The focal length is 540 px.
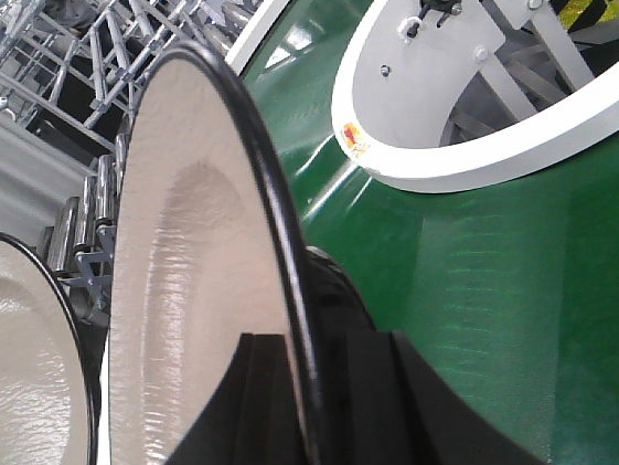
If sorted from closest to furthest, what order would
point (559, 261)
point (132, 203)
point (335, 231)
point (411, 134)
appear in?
1. point (132, 203)
2. point (559, 261)
3. point (335, 231)
4. point (411, 134)

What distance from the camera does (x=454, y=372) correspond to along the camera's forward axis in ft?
1.595

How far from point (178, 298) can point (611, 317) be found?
0.339 metres

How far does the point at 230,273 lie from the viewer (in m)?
0.199

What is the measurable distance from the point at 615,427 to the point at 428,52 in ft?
2.252

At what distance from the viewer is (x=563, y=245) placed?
0.476 m

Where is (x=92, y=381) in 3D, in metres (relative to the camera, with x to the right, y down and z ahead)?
(-0.130, 0.090, 0.335)

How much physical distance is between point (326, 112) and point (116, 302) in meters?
0.740

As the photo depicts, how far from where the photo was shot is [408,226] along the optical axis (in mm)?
632

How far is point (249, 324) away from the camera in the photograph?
0.184 metres

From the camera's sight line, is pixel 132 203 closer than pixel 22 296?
Yes

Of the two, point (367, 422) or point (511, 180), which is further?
point (511, 180)

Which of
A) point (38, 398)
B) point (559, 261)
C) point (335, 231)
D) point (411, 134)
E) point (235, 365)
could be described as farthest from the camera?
point (411, 134)

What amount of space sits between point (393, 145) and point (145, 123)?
23.49 inches

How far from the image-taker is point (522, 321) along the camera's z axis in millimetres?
466

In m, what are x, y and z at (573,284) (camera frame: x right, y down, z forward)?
(0.217, 0.043, 0.452)

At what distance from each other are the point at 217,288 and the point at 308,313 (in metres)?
0.111

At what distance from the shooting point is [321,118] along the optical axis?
949mm

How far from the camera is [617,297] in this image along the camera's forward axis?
420mm

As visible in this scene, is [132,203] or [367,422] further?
[132,203]

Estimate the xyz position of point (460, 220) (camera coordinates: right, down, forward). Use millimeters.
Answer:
(160, -13, 579)

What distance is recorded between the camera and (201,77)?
0.532 ft

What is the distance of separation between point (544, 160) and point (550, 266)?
4.36 inches
